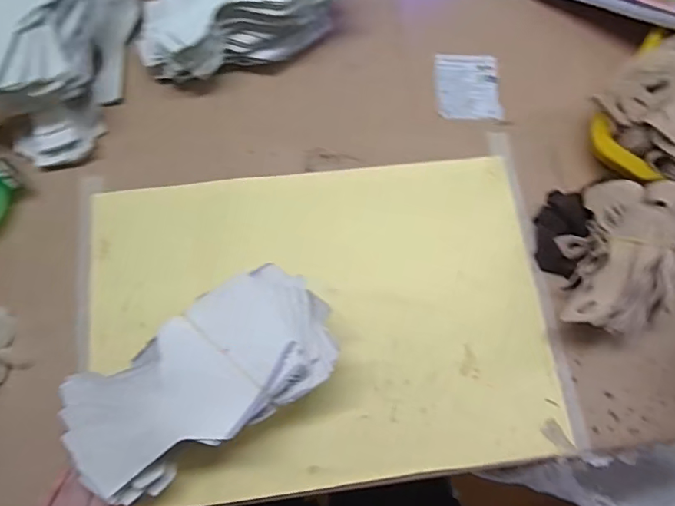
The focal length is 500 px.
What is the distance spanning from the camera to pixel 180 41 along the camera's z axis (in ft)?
1.65

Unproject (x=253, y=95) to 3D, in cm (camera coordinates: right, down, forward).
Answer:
(-9.2, -17.3, 56.5)

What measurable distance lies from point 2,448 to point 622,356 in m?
0.59

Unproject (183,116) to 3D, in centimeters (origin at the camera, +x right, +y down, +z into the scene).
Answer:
(-16.8, -14.8, 55.8)

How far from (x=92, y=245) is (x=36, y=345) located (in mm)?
107

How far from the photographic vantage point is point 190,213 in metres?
0.49

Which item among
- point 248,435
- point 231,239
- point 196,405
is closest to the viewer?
point 196,405

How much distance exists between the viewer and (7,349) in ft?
1.49

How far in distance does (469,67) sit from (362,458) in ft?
1.48

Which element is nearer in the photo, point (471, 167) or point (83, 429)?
point (83, 429)

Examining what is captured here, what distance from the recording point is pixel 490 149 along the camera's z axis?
0.55 m

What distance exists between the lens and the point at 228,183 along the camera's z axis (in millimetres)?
501

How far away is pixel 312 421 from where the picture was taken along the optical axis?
451mm

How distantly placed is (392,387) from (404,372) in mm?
18

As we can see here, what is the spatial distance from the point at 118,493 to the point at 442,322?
32.1 cm

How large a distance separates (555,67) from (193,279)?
0.47m

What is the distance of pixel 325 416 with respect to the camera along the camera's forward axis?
1.487 feet

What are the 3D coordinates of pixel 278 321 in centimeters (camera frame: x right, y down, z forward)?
(-4.7, 5.5, 39.7)

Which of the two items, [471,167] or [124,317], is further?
[471,167]

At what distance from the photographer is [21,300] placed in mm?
524

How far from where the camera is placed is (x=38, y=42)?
48.6 centimetres

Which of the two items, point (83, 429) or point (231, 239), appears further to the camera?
point (231, 239)

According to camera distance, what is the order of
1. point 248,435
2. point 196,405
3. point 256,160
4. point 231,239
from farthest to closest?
point 256,160, point 231,239, point 248,435, point 196,405
